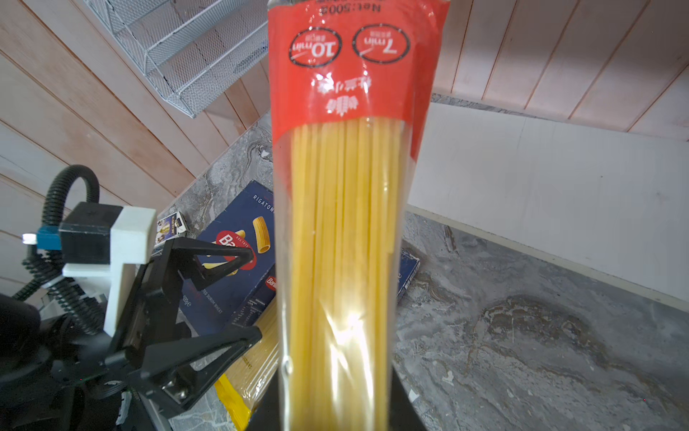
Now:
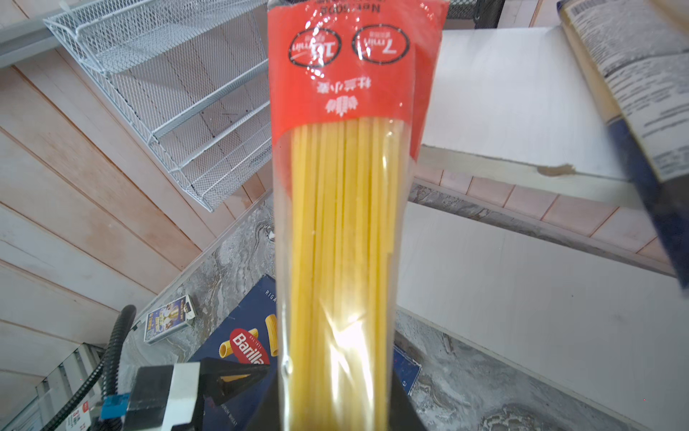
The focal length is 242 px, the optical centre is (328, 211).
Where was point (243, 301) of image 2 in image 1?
[230, 205]
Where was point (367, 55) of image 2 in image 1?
moved
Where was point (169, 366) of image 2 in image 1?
[118, 207]
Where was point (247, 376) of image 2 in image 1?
[227, 262]
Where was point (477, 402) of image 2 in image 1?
[479, 295]
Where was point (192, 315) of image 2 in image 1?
[183, 229]
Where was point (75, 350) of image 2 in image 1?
hidden
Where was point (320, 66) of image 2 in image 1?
moved
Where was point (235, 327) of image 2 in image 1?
[222, 229]
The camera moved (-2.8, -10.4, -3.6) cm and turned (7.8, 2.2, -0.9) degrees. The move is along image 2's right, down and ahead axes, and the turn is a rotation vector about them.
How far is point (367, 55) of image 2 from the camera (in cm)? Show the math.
Match in image 1: it moved, so can't triangulate
Estimated depth ≈ 6.9 cm
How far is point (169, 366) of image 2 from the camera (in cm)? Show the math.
Match in image 1: (118, 207)
Lens distortion: small, but non-square pixels can throw off triangulation
Estimated depth ≈ 20.0 cm
